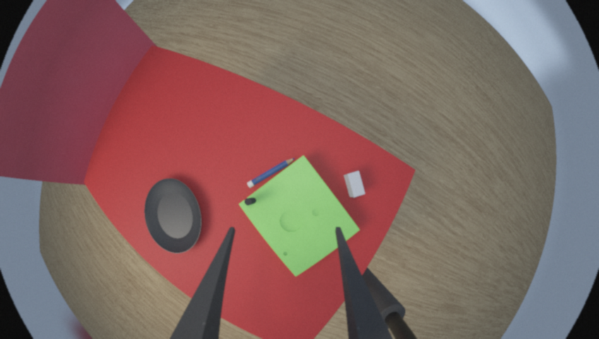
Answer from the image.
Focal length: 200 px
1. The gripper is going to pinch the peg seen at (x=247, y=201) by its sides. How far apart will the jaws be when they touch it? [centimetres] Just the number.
1.4
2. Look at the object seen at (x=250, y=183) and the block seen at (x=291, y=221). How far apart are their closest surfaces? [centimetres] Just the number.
0.6
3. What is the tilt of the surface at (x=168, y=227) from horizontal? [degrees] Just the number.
0
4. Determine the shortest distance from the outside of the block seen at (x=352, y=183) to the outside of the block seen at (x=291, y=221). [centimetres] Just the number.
3.2
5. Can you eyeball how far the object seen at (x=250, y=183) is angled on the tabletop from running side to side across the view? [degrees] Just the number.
31
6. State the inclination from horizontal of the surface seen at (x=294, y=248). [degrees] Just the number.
0
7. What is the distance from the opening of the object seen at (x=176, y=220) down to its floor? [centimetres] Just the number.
2.0
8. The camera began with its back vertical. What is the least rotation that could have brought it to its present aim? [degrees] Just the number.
84
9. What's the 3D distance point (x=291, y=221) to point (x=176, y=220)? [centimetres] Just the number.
31.0
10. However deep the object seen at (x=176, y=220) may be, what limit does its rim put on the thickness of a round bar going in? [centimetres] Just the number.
19.5
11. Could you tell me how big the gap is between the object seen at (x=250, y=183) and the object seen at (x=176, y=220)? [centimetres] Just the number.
13.3
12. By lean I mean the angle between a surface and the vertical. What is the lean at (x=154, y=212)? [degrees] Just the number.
66
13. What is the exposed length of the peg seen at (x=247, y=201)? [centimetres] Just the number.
4.4
